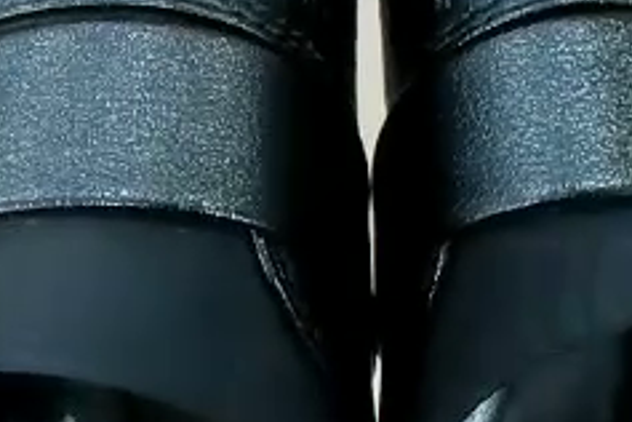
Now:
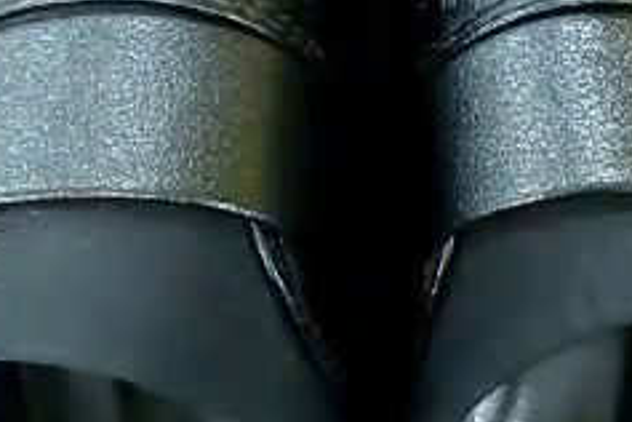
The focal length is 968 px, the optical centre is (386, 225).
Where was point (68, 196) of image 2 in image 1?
moved
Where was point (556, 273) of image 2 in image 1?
moved
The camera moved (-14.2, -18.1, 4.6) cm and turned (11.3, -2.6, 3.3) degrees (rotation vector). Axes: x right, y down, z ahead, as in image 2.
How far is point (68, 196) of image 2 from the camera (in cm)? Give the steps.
Match in image 1: it moved, so can't triangulate
Estimated depth ≈ 10.0 cm
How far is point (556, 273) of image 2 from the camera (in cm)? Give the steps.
Match in image 1: it moved, so can't triangulate
Estimated depth ≈ 10.5 cm
